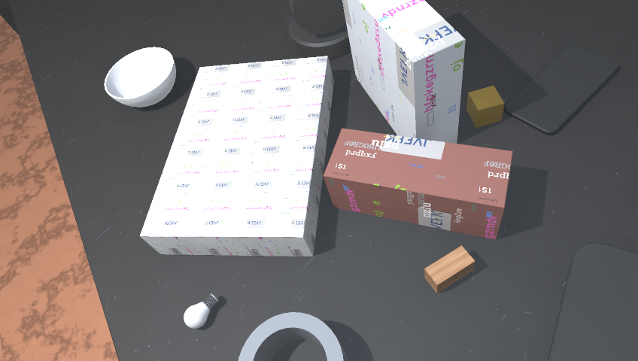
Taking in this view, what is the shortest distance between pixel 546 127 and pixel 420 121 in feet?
0.579

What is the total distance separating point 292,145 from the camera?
579 mm

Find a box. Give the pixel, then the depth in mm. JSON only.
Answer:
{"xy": [408, 65], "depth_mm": 464}

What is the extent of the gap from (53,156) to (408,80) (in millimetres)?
1584

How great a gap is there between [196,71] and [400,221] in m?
0.466

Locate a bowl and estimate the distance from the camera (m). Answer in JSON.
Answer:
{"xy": [141, 77], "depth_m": 0.795}

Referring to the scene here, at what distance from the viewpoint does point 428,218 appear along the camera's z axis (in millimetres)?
521

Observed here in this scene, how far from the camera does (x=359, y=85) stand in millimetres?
692

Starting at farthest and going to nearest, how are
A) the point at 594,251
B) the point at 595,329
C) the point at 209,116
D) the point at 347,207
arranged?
the point at 209,116
the point at 347,207
the point at 594,251
the point at 595,329

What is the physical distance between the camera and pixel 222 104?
0.650 meters

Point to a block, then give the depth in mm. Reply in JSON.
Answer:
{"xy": [449, 269], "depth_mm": 477}

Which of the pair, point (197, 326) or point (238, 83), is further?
point (238, 83)

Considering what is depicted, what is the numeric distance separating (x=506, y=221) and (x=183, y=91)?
0.552m

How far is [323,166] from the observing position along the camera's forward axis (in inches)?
24.13

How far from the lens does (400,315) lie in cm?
48.6

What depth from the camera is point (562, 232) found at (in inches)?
19.74

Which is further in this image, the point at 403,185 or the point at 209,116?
the point at 209,116

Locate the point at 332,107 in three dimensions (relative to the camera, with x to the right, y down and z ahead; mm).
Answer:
(20, -110, 677)

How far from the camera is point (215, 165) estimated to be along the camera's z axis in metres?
0.587

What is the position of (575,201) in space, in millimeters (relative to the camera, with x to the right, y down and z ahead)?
(297, 24, 518)
